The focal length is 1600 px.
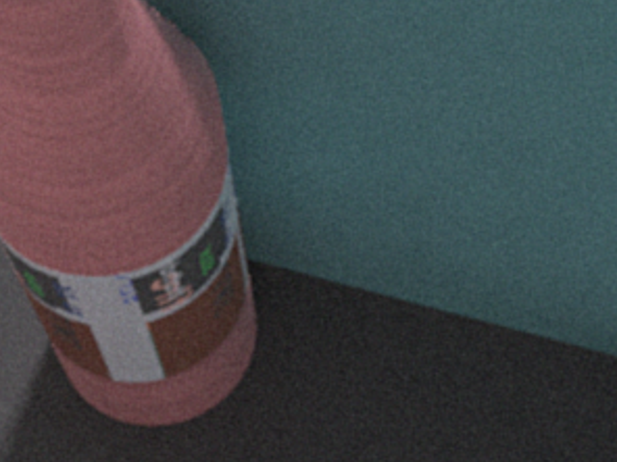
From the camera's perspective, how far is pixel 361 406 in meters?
0.477

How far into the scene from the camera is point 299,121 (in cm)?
40.3

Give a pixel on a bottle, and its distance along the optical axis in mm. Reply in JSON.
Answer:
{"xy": [88, 121], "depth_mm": 327}

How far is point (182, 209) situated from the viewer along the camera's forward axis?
1.179 feet

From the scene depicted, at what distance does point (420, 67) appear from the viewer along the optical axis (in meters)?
0.361

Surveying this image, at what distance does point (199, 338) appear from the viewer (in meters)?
0.426

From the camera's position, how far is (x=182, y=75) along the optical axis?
0.345m
